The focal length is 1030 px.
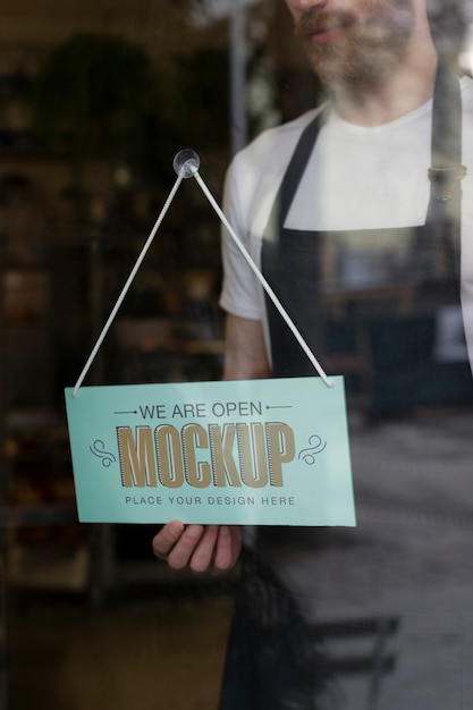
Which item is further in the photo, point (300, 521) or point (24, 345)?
point (24, 345)

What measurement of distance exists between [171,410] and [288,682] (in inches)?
14.6

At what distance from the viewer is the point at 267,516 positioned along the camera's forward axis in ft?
3.23

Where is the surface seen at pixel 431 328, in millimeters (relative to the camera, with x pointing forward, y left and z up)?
(1036, -196, 27)

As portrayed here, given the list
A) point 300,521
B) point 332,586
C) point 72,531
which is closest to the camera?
point 300,521

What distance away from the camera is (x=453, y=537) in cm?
104

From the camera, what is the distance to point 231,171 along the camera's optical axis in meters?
1.25

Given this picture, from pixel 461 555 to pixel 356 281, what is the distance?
30cm

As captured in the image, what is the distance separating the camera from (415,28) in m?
1.07

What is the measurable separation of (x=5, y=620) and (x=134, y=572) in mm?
433

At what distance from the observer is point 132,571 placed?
202 cm

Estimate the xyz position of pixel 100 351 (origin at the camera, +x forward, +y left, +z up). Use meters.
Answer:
(1.38, 0.18, 0.01)

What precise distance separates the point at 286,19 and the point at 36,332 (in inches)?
75.7

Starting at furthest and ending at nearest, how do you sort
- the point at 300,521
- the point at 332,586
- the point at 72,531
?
1. the point at 72,531
2. the point at 332,586
3. the point at 300,521

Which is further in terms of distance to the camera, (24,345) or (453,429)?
(24,345)

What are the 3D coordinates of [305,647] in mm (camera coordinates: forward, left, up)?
(1153, -77, -327)

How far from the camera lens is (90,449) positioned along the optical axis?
1050 mm

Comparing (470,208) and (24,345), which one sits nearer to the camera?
(470,208)

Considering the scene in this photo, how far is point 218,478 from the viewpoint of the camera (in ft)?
3.29

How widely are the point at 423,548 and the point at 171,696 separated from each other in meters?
0.48

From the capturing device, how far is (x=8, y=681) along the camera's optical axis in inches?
87.7

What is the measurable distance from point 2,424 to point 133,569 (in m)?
0.97

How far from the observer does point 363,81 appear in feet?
3.54
